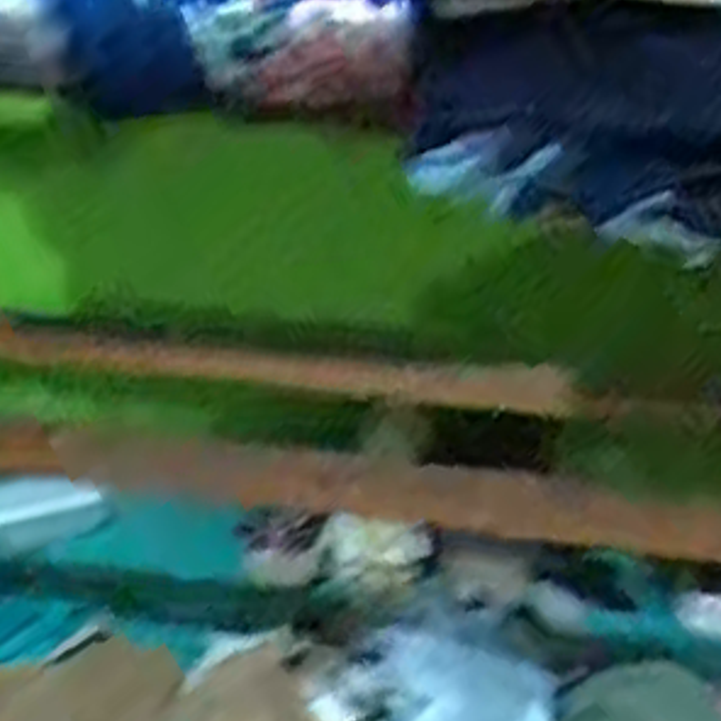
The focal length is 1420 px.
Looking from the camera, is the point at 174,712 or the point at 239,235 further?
the point at 239,235

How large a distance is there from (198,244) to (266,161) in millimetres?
99

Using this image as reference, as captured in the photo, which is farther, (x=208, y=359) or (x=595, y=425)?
(x=208, y=359)

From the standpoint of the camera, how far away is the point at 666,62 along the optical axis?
646 millimetres

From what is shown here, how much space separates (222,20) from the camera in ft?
2.14

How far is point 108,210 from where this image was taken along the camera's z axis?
43.58 inches

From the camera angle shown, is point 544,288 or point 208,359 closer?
point 544,288

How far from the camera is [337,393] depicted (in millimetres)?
1113

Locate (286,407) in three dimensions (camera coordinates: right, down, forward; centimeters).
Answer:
(-6.0, 3.8, 115.3)

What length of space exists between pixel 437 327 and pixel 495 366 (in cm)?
5.3

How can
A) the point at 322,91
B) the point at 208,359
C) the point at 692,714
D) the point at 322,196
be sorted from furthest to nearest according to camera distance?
1. the point at 208,359
2. the point at 322,196
3. the point at 692,714
4. the point at 322,91

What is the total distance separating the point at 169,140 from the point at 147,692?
0.40m

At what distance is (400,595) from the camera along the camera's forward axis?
3.583 feet

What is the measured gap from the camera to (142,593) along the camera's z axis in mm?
1105

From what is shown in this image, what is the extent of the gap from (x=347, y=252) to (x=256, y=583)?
26.5cm

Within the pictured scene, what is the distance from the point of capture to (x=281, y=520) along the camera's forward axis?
3.596ft

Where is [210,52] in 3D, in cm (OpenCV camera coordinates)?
(-6.9, -14.2, 65.5)

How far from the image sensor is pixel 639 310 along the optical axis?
0.88 metres

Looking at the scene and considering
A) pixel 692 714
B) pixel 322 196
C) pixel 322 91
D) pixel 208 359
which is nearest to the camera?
pixel 322 91

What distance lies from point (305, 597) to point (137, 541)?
13.8 centimetres

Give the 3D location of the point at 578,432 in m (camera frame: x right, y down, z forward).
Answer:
(0.156, 0.051, 1.015)

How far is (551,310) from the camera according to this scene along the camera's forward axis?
3.077 ft
